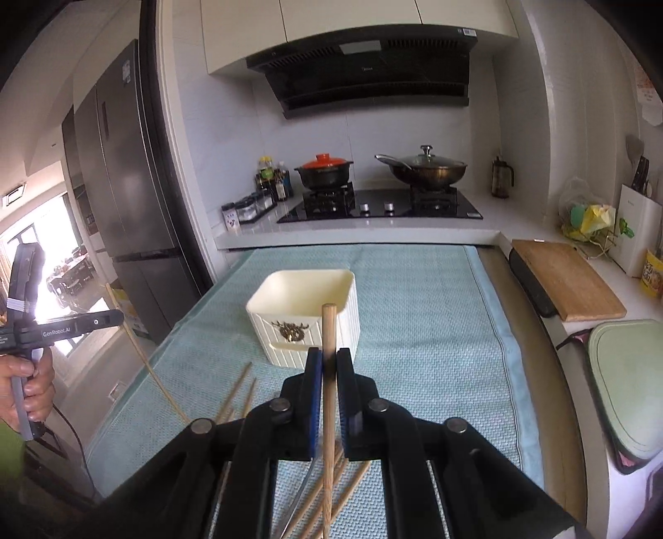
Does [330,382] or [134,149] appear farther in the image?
[134,149]

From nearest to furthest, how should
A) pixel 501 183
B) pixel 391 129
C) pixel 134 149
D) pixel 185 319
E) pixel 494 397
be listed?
pixel 494 397
pixel 185 319
pixel 134 149
pixel 501 183
pixel 391 129

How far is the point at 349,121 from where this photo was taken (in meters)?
1.056

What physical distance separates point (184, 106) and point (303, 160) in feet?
2.291

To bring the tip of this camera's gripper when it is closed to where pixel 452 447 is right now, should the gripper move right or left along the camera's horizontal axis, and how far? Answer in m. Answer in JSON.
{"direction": "right", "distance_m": 0.031}

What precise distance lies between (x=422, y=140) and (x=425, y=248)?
2.259 feet

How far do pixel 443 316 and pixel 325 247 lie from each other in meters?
0.451

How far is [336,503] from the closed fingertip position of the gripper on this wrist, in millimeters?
246

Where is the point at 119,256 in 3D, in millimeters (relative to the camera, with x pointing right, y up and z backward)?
(-1253, 184, -1147)

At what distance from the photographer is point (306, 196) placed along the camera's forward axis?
1.006 m

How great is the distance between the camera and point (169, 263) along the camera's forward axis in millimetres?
1011

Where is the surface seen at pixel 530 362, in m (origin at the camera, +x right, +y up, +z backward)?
(0.358, -0.133, -0.330)

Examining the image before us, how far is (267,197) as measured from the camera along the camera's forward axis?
1.121 meters

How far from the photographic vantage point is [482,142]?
91.7 centimetres

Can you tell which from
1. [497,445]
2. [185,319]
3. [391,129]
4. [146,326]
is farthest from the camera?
[146,326]

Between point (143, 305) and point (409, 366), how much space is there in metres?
1.623

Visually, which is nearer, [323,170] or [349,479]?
[349,479]

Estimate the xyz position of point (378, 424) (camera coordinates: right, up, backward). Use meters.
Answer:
(0.015, -0.040, -0.065)

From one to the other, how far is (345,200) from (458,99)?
28.28 inches

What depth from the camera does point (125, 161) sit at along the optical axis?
2.499 feet

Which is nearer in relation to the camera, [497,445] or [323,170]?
[497,445]

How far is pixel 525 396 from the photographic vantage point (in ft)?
0.923

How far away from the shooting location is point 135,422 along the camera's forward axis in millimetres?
332

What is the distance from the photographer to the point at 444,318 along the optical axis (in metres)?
0.471

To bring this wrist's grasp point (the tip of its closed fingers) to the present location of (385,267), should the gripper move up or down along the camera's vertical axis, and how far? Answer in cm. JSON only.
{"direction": "up", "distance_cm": 8.8}

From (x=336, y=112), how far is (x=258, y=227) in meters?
0.712

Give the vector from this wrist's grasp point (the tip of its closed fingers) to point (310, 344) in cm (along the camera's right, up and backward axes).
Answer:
(-2.8, -5.1, -24.9)
